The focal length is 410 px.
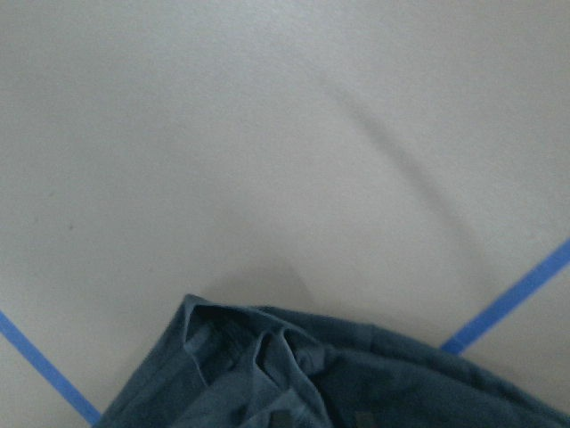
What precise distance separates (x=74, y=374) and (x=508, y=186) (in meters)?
0.255

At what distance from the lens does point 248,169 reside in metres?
0.214

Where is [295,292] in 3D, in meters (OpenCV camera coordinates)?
(0.005, 0.042, 0.216)

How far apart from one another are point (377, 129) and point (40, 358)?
226mm

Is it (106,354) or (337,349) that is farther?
(106,354)

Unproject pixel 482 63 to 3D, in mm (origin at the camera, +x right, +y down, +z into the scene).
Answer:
(95, -72, 198)

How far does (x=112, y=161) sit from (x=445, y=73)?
17.6 centimetres

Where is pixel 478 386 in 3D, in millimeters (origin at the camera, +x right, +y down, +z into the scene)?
(96, 87, 205)

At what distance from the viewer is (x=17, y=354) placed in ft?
0.778

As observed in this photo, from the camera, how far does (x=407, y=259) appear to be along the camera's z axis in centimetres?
20.8

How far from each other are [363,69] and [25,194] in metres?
0.195

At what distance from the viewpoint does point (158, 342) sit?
0.224 meters

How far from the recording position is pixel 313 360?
0.205 metres

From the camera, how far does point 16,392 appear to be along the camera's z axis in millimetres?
239

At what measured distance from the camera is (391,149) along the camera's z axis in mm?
205

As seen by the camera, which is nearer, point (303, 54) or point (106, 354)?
point (303, 54)

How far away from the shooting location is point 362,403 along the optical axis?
0.206 metres

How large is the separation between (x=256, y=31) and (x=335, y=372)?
17.5 centimetres

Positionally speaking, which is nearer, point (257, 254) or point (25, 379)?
point (257, 254)

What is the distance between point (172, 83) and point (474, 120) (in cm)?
15.3

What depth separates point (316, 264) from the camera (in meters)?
0.213
